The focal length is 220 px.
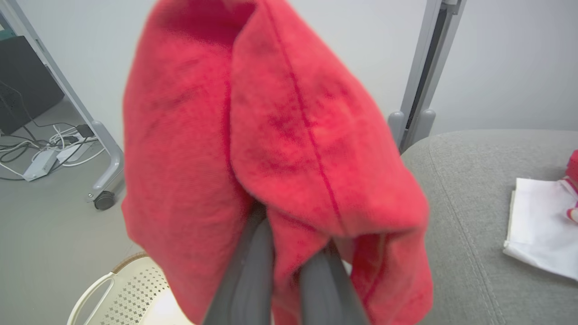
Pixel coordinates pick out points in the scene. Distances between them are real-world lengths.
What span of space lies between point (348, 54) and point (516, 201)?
0.42 meters

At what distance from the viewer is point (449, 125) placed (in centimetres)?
60.5

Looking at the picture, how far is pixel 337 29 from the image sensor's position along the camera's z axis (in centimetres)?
47.4

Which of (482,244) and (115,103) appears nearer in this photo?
(482,244)

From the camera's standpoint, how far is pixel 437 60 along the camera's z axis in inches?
19.49

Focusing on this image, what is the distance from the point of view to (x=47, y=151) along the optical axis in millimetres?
988

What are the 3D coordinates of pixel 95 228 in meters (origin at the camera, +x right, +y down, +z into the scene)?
(-0.608, 0.215, 0.680)

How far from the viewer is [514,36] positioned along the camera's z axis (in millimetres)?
439

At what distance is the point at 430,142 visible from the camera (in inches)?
13.96

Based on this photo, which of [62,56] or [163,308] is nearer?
[163,308]

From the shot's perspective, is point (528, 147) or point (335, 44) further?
point (335, 44)

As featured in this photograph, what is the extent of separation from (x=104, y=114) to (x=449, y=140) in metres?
0.93

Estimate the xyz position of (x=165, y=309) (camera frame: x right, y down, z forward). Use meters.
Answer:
(-0.275, 0.335, 0.484)

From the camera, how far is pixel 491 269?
0.19 meters

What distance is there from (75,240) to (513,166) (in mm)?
1040

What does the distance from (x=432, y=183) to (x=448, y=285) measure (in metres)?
0.13

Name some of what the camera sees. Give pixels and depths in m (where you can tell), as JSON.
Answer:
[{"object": "seat", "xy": [469, 216], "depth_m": 0.236}, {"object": "basket", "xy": [131, 289], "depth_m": 0.444}, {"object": "white cloth", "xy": [542, 225]}, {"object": "red garment", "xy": [271, 118]}]

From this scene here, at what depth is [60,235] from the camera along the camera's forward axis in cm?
66.7
